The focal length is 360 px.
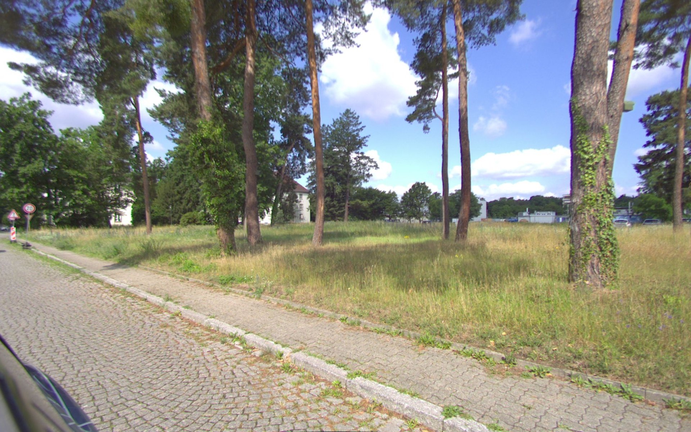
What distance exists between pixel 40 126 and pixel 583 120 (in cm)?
6015

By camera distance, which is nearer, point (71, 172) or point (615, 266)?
point (615, 266)

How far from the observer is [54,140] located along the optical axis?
153ft

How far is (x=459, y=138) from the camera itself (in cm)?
1694

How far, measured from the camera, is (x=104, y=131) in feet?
106

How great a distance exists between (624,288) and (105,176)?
69.2 meters

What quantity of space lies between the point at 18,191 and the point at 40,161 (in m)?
4.38

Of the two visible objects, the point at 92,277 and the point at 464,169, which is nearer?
the point at 92,277

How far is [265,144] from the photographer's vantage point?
48.5m

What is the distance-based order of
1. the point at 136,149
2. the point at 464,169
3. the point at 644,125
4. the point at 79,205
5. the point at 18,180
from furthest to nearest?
the point at 79,205, the point at 18,180, the point at 136,149, the point at 644,125, the point at 464,169

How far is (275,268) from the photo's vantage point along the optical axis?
8.47 metres

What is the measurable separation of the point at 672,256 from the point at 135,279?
43.5 ft

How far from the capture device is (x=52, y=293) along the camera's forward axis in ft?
26.2

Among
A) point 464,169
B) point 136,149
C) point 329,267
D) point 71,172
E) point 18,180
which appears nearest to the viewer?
point 329,267

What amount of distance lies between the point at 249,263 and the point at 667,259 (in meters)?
9.55

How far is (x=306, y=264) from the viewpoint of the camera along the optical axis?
9.44 meters

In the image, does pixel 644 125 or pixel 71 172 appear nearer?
pixel 644 125

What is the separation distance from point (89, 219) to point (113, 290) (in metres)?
56.9

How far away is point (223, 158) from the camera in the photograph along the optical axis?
11617 mm

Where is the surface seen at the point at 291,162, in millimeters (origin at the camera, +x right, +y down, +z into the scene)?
(-8042, -8373, 59679)

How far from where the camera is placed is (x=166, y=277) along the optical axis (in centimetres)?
990

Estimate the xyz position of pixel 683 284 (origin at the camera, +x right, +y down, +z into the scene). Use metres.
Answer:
(5.41, 1.07, 5.66)

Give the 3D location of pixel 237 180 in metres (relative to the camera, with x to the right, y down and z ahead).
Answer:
(-3.46, -1.13, 12.12)
